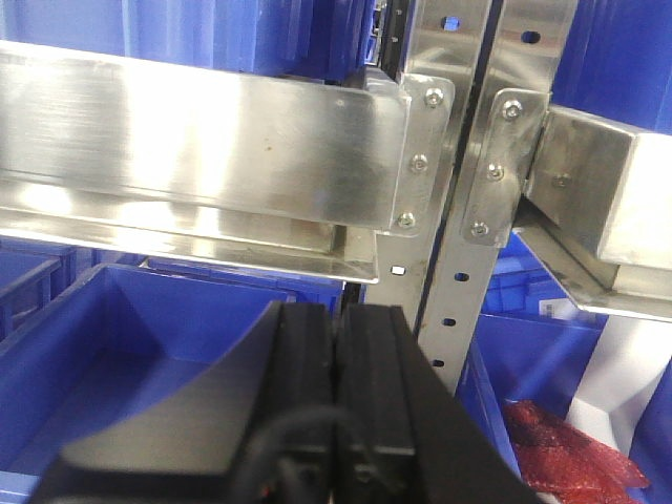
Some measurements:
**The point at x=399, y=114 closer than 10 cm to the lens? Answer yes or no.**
No

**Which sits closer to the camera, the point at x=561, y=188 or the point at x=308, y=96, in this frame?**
point at x=308, y=96

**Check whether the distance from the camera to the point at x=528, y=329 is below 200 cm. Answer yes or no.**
Yes

